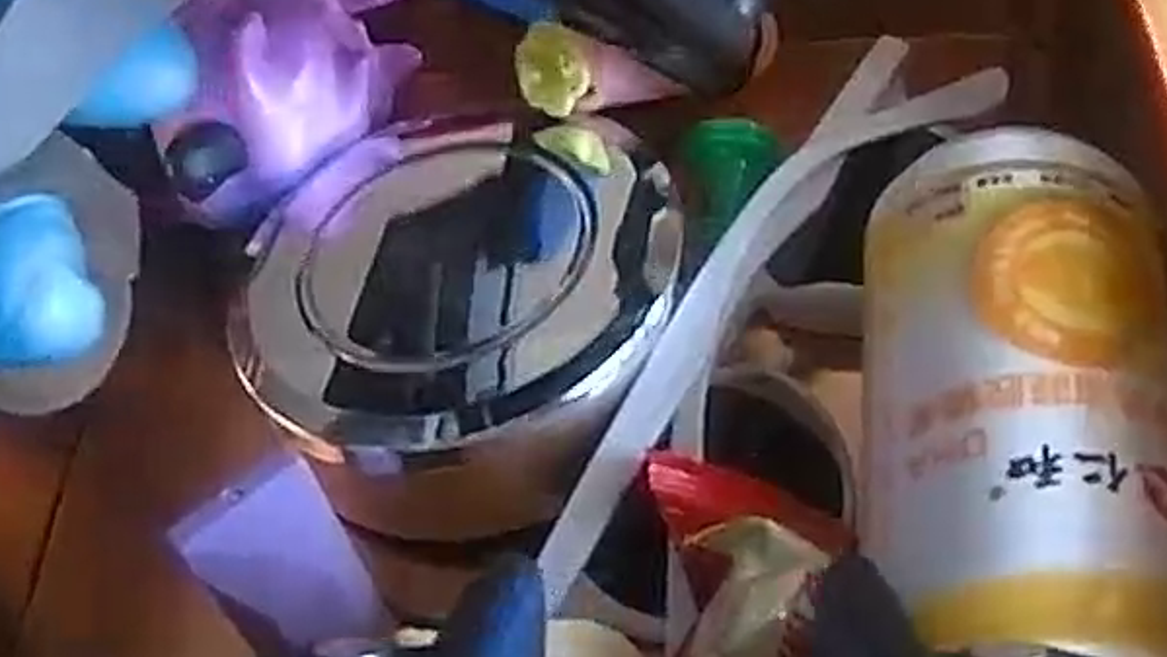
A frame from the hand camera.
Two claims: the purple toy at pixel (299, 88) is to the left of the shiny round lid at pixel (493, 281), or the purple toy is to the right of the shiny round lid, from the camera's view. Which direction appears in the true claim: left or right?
Left.

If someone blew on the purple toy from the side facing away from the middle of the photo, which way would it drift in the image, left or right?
Right.

